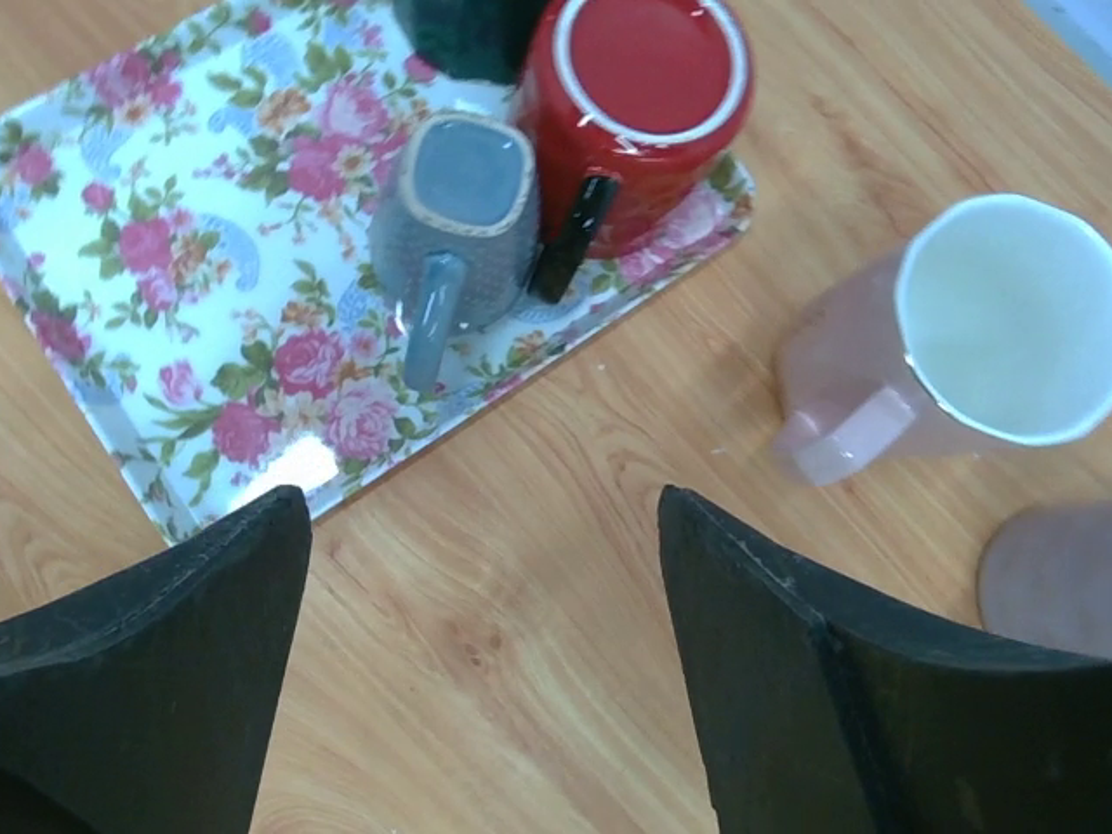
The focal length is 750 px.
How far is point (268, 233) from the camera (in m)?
0.325
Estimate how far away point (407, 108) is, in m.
0.340
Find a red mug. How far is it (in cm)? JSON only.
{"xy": [635, 79], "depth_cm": 26.0}
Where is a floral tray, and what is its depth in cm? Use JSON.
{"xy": [165, 191], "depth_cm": 32.4}
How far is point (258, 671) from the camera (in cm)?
11.6
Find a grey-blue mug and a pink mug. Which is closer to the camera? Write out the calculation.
Grey-blue mug: at (450, 235), depth: about 24.3 cm
Pink mug: at (968, 351), depth: about 27.9 cm
Comparison: 24.3 < 27.9
Closer to the camera: grey-blue mug
